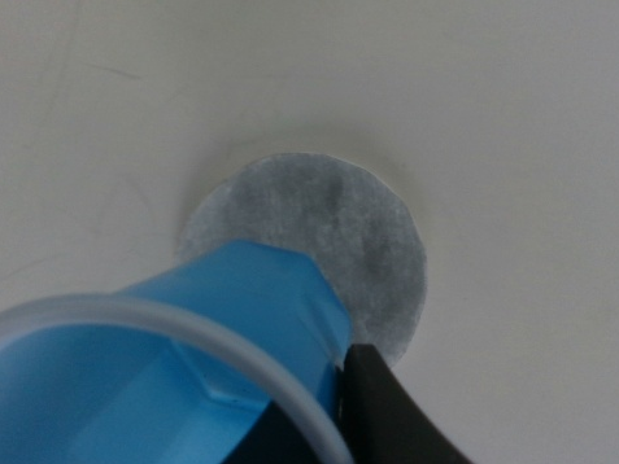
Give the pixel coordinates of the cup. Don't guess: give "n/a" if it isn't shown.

(213, 322)

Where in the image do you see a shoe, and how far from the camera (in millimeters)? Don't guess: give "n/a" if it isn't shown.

n/a

